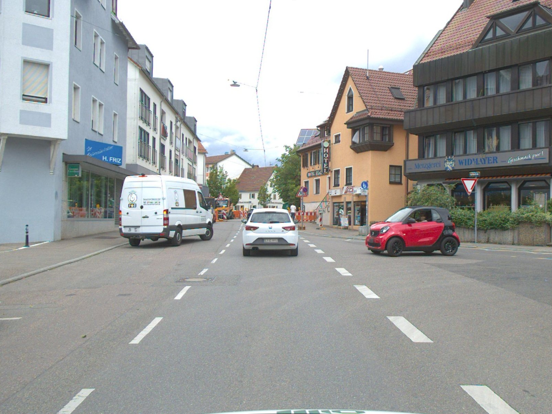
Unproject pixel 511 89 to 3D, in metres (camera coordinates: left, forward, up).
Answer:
(-12.40, 28.93, 5.87)

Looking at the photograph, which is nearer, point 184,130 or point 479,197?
point 479,197

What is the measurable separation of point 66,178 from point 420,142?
20104 mm

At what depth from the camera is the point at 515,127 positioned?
93.0 feet

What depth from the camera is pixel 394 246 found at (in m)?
17.4

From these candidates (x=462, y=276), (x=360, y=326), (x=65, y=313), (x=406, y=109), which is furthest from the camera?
(x=406, y=109)

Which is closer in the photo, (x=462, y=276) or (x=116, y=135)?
(x=462, y=276)

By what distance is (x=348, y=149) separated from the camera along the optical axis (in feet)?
139

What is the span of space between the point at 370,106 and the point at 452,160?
10515 millimetres

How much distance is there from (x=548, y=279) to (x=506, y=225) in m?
13.7

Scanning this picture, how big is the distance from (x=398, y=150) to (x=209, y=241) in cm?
2021

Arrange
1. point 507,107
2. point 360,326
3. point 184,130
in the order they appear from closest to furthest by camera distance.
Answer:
point 360,326, point 507,107, point 184,130

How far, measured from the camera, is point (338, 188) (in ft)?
143

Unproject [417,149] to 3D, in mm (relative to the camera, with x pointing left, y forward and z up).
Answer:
(-10419, 40544, 4044)

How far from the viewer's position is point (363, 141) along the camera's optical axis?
132ft

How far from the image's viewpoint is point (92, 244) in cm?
2180

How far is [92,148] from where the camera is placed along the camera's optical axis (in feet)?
87.3

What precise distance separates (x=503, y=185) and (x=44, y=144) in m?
26.9

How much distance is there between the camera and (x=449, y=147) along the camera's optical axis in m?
31.6

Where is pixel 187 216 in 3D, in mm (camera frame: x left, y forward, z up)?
(3551, 22506, -343)

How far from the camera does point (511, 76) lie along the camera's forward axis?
29171 millimetres

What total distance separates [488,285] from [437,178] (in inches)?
851

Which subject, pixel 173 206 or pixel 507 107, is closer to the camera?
pixel 173 206
